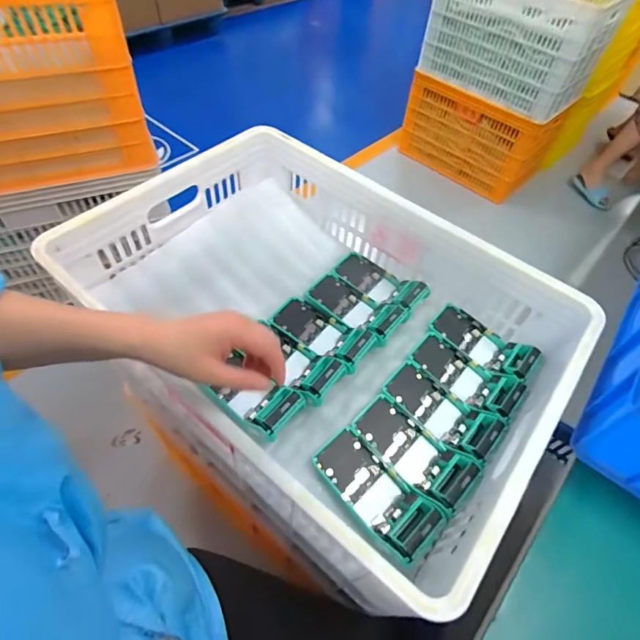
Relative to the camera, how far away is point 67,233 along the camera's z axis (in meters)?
0.580

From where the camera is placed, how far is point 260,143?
0.767 m

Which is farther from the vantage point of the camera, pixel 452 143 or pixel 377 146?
pixel 377 146

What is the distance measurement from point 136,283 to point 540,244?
2294 mm

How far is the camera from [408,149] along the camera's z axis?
2.329 meters

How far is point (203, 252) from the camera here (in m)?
0.755

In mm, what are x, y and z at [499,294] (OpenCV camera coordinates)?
(289, -41, 658)

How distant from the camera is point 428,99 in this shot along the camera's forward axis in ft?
6.837

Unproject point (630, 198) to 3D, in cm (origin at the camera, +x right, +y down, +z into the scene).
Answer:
(173.1, -67.6, 228.6)

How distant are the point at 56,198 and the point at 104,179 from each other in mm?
121

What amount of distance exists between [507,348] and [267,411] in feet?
1.326

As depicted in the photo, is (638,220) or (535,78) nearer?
(535,78)

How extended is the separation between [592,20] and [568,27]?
8.0cm

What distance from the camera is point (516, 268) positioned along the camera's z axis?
2.044ft

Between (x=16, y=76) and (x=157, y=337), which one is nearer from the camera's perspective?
(x=157, y=337)

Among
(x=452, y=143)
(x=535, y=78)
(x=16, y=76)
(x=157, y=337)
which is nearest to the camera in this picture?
(x=157, y=337)

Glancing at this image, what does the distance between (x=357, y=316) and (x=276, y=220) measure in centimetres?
27.1

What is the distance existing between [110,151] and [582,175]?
2.345 metres

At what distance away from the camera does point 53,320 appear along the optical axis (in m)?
0.372

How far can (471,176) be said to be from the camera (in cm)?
215.4

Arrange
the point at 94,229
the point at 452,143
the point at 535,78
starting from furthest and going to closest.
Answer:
the point at 452,143 > the point at 535,78 > the point at 94,229

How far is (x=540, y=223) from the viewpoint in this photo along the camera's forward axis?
2.360 metres

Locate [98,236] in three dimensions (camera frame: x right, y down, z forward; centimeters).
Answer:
(-33.4, -12.5, 61.8)
